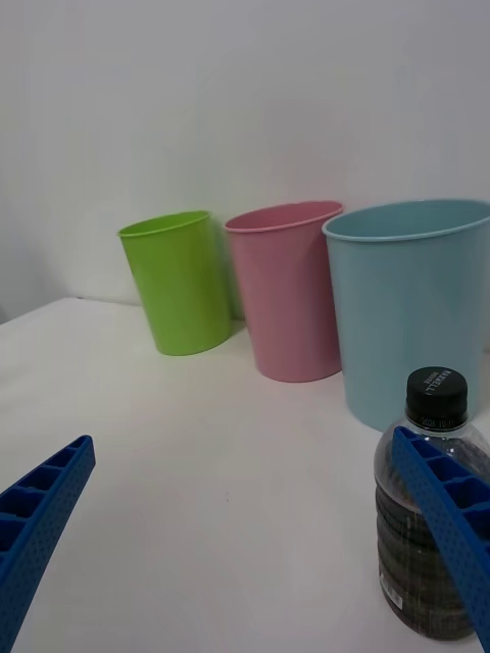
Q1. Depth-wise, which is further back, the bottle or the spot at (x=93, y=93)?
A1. spot at (x=93, y=93)

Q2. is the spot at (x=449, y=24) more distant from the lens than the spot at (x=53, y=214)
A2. no

